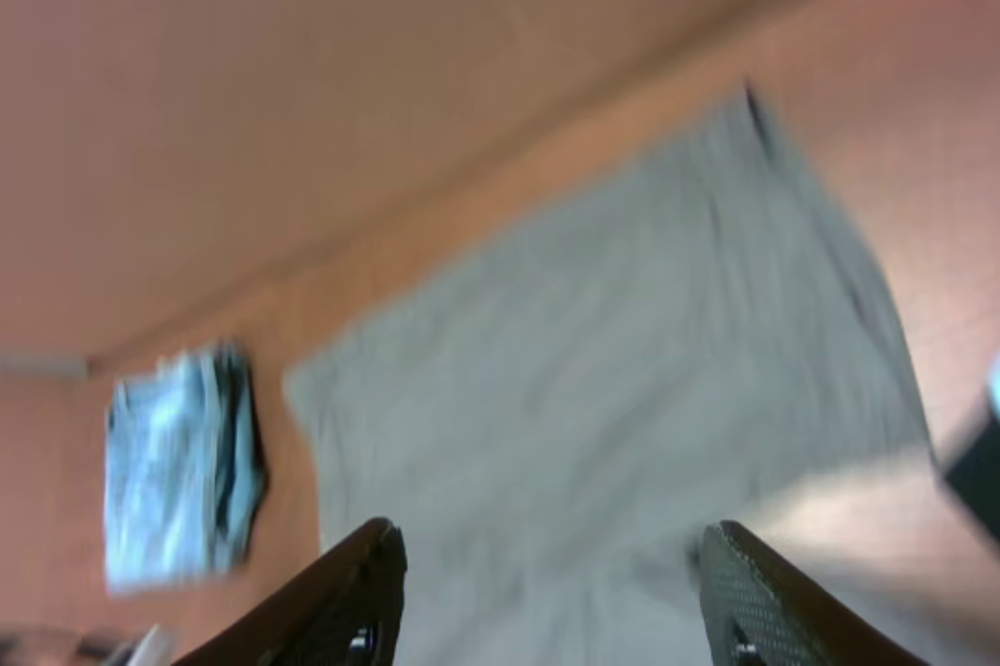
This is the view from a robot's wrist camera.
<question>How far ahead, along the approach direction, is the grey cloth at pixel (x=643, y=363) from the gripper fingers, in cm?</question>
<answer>32.7</answer>
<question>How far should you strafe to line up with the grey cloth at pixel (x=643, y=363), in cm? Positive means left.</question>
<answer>-6.7</answer>
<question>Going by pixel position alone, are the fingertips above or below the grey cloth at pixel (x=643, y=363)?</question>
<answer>below</answer>
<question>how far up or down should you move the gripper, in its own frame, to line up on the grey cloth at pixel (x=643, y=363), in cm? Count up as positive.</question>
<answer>-13.7</answer>
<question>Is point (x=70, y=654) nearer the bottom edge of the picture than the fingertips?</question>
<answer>yes</answer>
